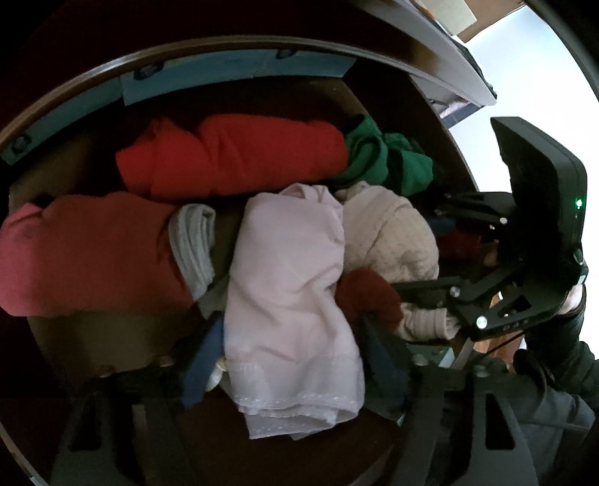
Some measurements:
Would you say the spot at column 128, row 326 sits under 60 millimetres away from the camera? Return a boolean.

False

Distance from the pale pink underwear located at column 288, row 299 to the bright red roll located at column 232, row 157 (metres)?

0.072 metres

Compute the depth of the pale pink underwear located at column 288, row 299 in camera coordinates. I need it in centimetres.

9.4 centimetres

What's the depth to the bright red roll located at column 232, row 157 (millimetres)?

101 millimetres

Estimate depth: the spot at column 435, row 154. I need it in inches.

6.9 inches

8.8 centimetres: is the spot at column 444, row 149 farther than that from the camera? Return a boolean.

True

